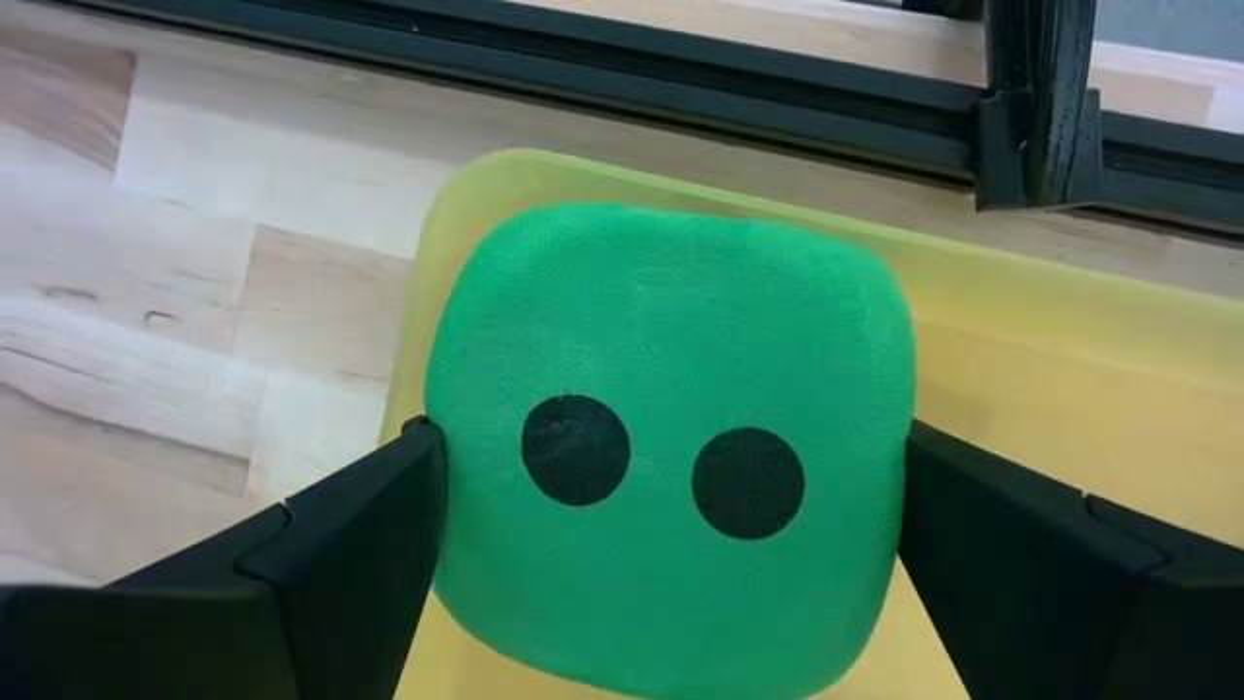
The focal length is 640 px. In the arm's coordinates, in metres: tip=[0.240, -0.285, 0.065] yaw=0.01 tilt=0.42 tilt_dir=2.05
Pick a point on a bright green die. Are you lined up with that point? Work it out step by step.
Bright green die: at (671, 366)
Where the gripper would land: (681, 456)
Gap right in the picture ≈ 0.000 m
Gap up in the picture ≈ 0.016 m
Picture right, in the arm's axes = (cos(yaw), sin(yaw)) = (cos(0.01), sin(0.01)) = (1.000, 0.010)
Picture up, in the arm's axes = (-sin(yaw), cos(yaw)) = (-0.010, 1.000)
Move = gap right · picture right + gap up · picture up = 0.000 · (1.000, 0.010) + 0.016 · (-0.010, 1.000) = (0.000, 0.016) m
Target = tip + move = (0.240, -0.285) + (0.000, 0.016) = (0.240, -0.269) m
Distance to move = √(0.000² + 0.016²) = 0.016 m
Lined up (within 0.02 m)? 0.016 < 0.02, so yes
